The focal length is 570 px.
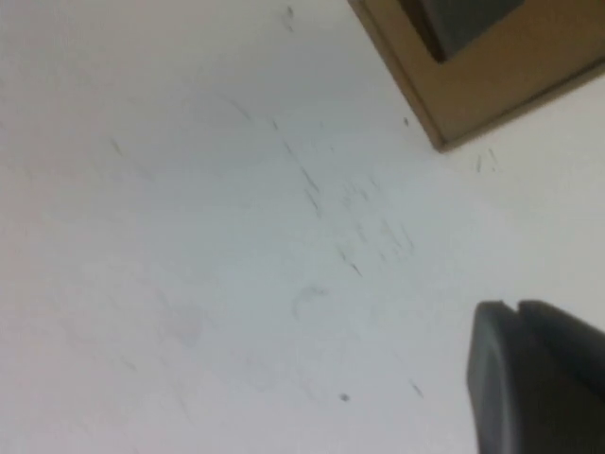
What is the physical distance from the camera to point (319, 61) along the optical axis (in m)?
0.369

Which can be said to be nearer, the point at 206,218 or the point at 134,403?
the point at 134,403

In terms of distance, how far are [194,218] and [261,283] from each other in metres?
0.049

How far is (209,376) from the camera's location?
0.910 feet

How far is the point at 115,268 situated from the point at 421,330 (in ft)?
0.584

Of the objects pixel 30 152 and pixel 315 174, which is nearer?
pixel 30 152

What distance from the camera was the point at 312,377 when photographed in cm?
30.1

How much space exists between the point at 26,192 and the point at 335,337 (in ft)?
0.563

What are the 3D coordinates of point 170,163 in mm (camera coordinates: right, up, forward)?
(-66, 37, 304)

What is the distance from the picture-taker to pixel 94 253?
0.272 m

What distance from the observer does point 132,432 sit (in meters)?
0.255

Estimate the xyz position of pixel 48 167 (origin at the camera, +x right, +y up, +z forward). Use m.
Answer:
(-0.118, 0.032, 0.277)

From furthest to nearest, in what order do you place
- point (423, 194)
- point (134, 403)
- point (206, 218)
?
point (423, 194) → point (206, 218) → point (134, 403)

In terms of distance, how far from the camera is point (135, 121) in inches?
11.96

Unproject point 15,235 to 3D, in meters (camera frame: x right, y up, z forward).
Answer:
(-0.126, -0.001, 0.260)

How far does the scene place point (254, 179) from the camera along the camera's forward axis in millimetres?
322

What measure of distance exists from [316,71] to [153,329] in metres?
0.194

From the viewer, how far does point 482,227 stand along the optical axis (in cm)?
38.5

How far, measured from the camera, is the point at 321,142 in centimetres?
35.0

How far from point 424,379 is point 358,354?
0.150 feet

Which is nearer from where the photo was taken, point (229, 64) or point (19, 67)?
point (19, 67)

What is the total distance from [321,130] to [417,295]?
0.116 meters

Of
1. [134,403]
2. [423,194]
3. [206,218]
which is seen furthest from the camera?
[423,194]
